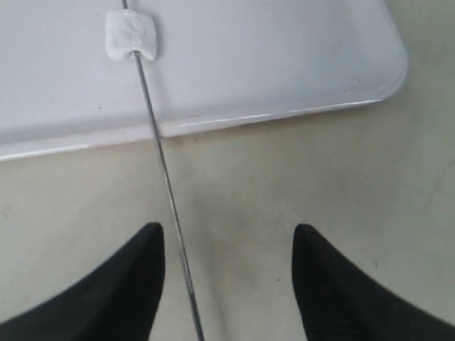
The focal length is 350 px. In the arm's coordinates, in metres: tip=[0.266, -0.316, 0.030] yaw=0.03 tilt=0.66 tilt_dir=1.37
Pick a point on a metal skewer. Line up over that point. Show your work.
Metal skewer: pixel (182, 251)
Going straight down, the gripper lands at: (214, 250)
Offset right in the picture: about -0.014 m
Offset up in the picture: about -0.001 m
Picture right, in the arm's axes = (cos(yaw), sin(yaw)) = (cos(0.03), sin(0.03)) = (1.000, 0.030)
Picture up, in the arm's axes = (-sin(yaw), cos(yaw)) = (-0.030, 1.000)
Move = offset right * picture right + offset up * picture up = -0.014 * (1.000, 0.030) + (-0.001) * (-0.030, 1.000) = (-0.014, -0.001) m
New position = tip + move = (0.266, -0.316) + (-0.014, -0.001) = (0.252, -0.317) m
Distance to move = sqrt((-0.014)^2 + (-0.001)^2) = 0.014 m
Lined up already (within 0.02 m)? 0.014 < 0.02, so yes
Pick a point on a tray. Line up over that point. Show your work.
Tray: pixel (240, 62)
Going straight down, the gripper lands at: (214, 250)
Offset right in the picture: about 0.013 m
Offset up in the picture: about 0.096 m
Picture right, in the arm's axes = (cos(yaw), sin(yaw)) = (cos(0.03), sin(0.03)) = (1.000, 0.030)
Picture up, in the arm's axes = (-sin(yaw), cos(yaw)) = (-0.030, 1.000)
Move = offset right * picture right + offset up * picture up = 0.013 * (1.000, 0.030) + 0.096 * (-0.030, 1.000) = (0.010, 0.096) m
New position = tip + move = (0.266, -0.316) + (0.010, 0.096) = (0.276, -0.220) m
Distance to move = sqrt(0.010^2 + 0.096^2) = 0.097 m
Lined up already (within 0.02 m)? 0.097 >= 0.02, so no
